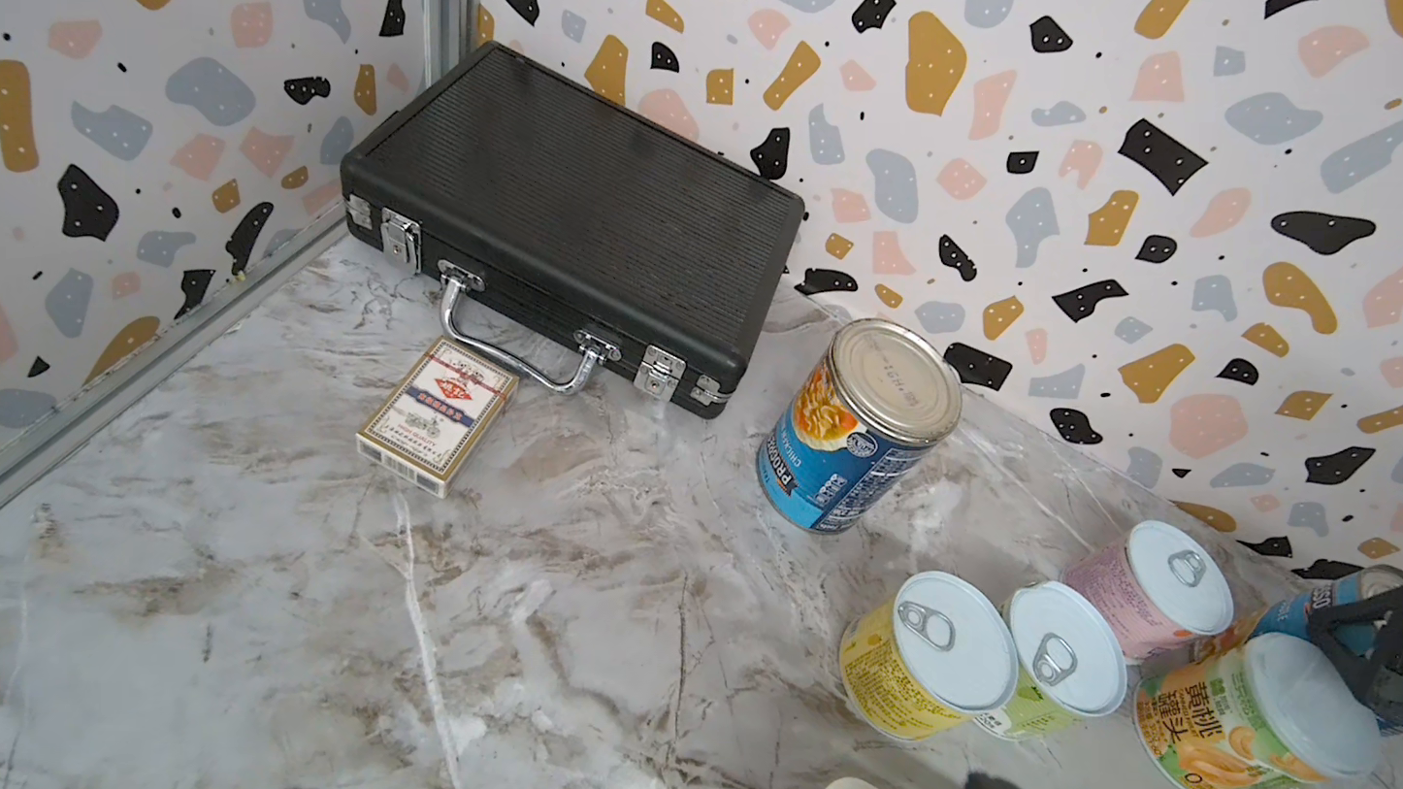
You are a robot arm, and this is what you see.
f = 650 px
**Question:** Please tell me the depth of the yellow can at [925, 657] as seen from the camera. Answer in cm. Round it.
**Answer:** 35 centimeters

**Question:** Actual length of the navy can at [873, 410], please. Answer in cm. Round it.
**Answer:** 14 centimeters

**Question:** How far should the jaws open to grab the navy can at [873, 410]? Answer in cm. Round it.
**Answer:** 8 centimeters

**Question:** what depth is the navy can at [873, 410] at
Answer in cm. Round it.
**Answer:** 36 centimeters

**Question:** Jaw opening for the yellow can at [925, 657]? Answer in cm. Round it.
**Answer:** 10 centimeters

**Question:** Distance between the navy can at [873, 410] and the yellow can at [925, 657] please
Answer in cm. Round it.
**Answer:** 13 centimeters

